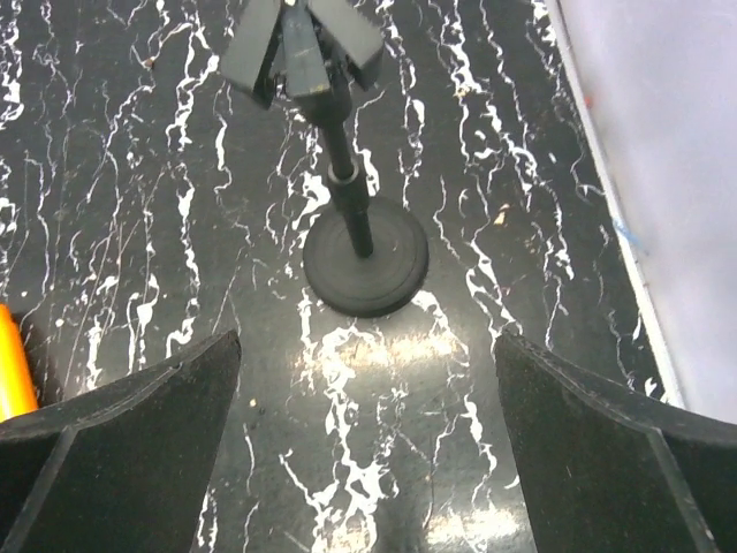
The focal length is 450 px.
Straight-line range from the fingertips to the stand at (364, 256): 23.3 cm.
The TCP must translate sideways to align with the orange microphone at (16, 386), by 28.6 cm to the left.
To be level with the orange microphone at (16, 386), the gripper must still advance 8.9 cm.
